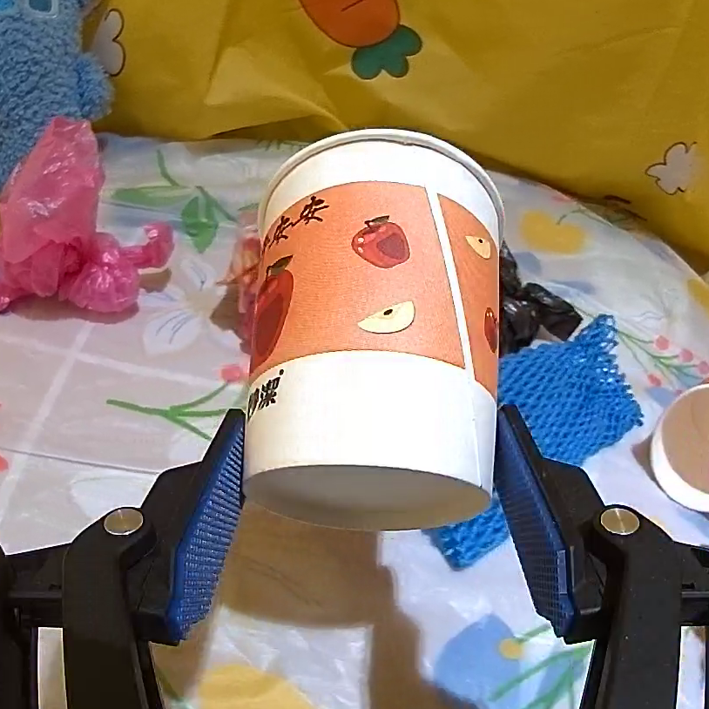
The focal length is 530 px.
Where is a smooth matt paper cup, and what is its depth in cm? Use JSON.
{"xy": [374, 328], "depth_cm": 10.0}
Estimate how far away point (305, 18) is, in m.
0.43
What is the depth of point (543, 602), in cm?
7.2
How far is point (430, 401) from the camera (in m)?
0.10
